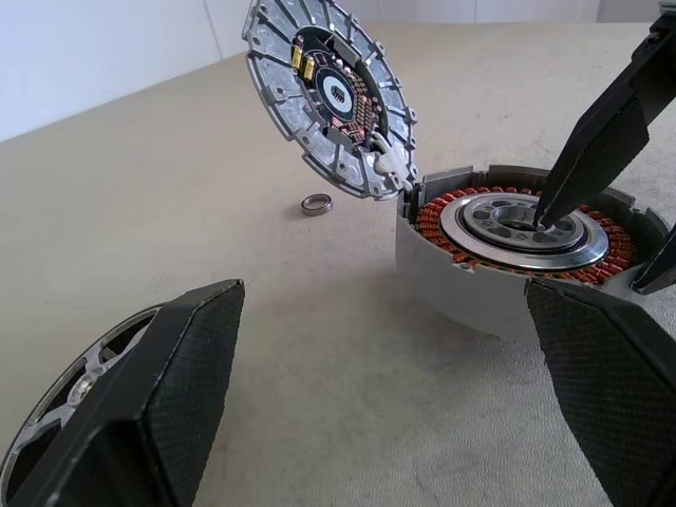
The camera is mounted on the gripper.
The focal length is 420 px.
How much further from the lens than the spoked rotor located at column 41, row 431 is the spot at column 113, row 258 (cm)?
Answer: 11.6
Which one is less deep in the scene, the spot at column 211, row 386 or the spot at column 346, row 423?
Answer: spot at column 211, row 386
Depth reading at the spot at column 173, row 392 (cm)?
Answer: 6.3
